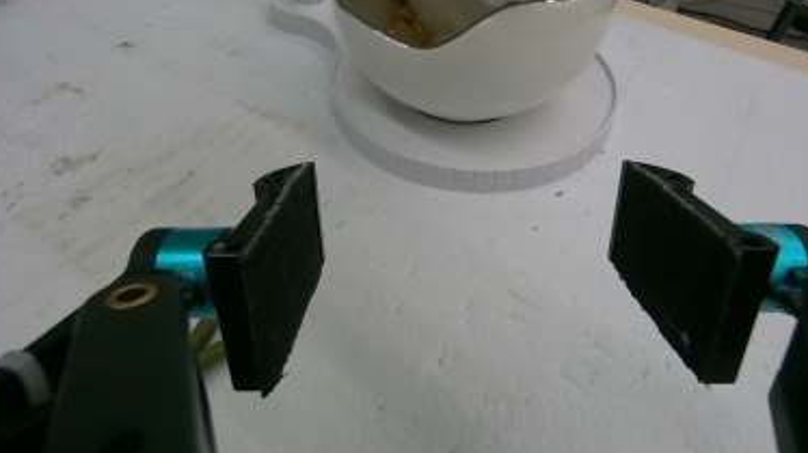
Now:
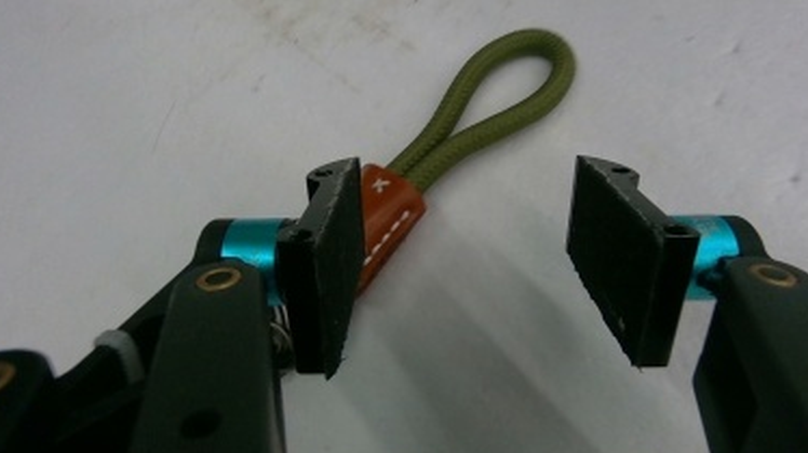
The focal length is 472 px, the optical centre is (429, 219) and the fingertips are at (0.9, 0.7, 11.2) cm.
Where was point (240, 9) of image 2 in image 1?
[40, 239]
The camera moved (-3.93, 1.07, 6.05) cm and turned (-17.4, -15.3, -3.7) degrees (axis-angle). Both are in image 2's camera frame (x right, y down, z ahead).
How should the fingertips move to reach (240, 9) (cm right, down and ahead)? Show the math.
Match in image 1: (40, 239)
Lens distortion: small
Without the rotation = (40, 239) rotated by (17.4, 15.3, 3.7) degrees = (211, 82)
Disparity in y = 82 - 9 = 73 px
Pixels from centre = 82 - 219 = -137 px
Depth = (focal length × move down - pixels from centre × move ahead) / disparity = (472 × 1.07 - (-137) × 6.05) / 73 = (505.04 - (-828.85)) / 73 = 1333.89 / 73 = 18.3 cm
Right of the camera = (x - centre x) × depth / focal length = (240 - 429) × 18.3 / 472 = -7.3 cm
Down from the camera = (y - centre y) × depth / focal length = (9 - 219) × 18.3 / 472 = -8.1 cm
From the fingertips = (right, down, depth) - fingertips = (-7.3, -8.1, 18.3) - (0.9, 0.7, 11.2) = (-8.2, -8.8, 7.1) cm
Between the fingers? no
